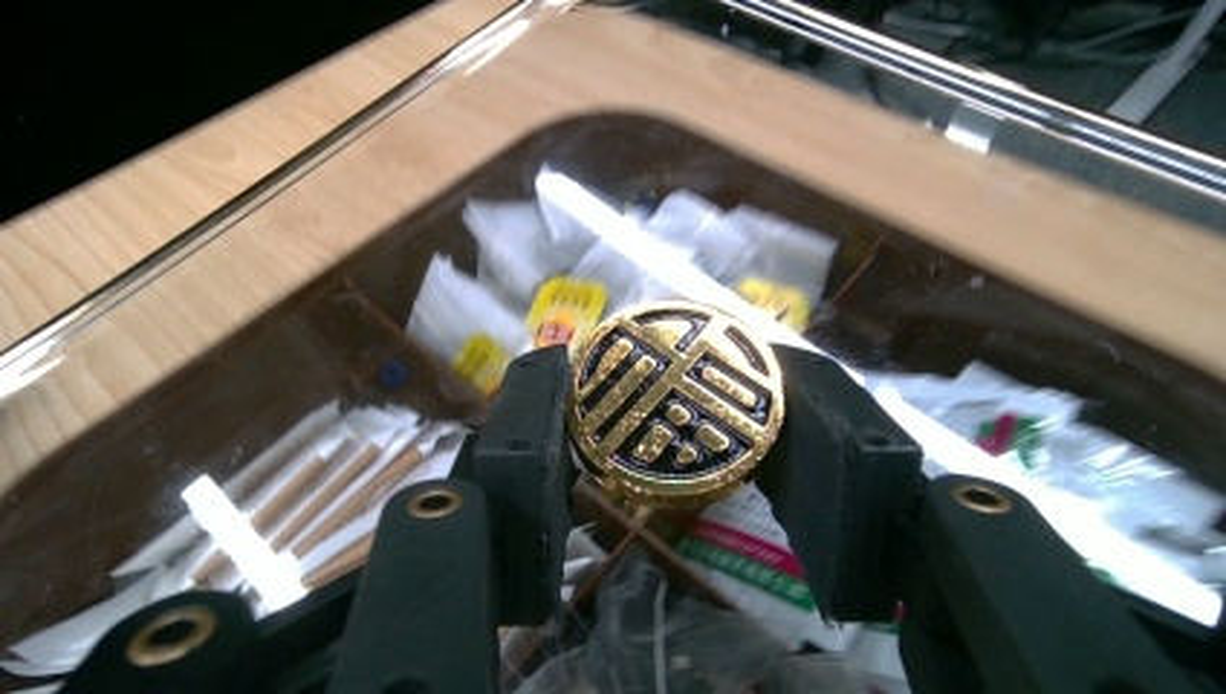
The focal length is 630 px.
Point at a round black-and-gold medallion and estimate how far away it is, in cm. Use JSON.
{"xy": [675, 400], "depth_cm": 9.1}
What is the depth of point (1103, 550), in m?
0.144
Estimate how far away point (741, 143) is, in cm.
32.7
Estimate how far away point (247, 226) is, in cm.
30.5
